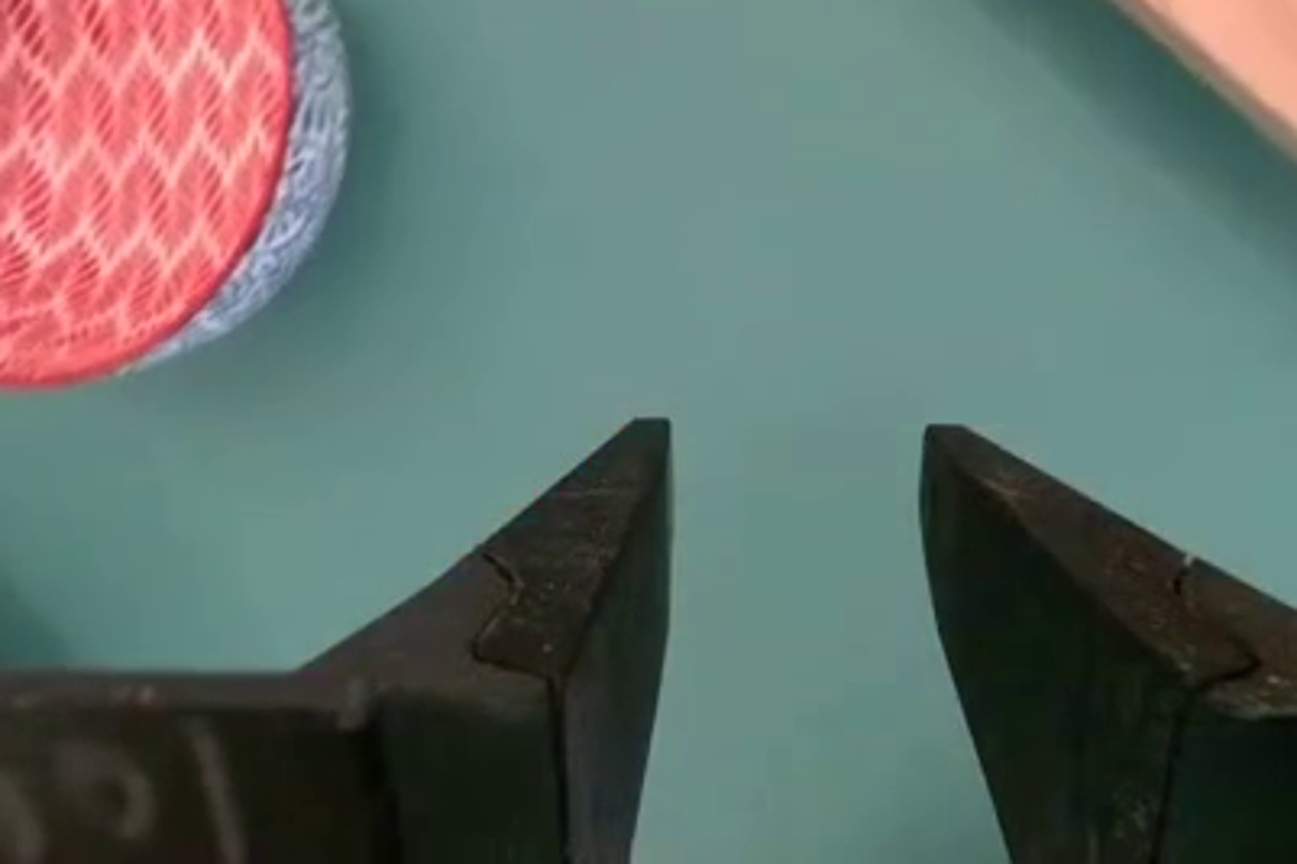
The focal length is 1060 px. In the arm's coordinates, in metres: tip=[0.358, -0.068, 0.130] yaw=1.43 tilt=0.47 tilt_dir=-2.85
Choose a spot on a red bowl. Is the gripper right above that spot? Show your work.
Red bowl: pixel (37, 82)
Where the gripper would land: (874, 408)
Gap right in the picture ≈ -0.204 m
Gap up in the picture ≈ 0.080 m
Picture right, in the arm's axes = (cos(yaw), sin(yaw)) = (cos(1.43), sin(1.43)) = (0.140, 0.990)
Picture up, in the arm's axes = (-sin(yaw), cos(yaw)) = (-0.990, 0.140)
Move = gap right * picture right + gap up * picture up = -0.204 * (0.140, 0.990) + 0.080 * (-0.990, 0.140) = (-0.108, -0.191) m
New position = tip + move = (0.358, -0.068) + (-0.108, -0.191) = (0.250, -0.259) m
Distance to move = sqrt((-0.108)^2 + (-0.191)^2) = 0.219 m
Lined up (within 0.02 m)? 0.219 >= 0.02, so no
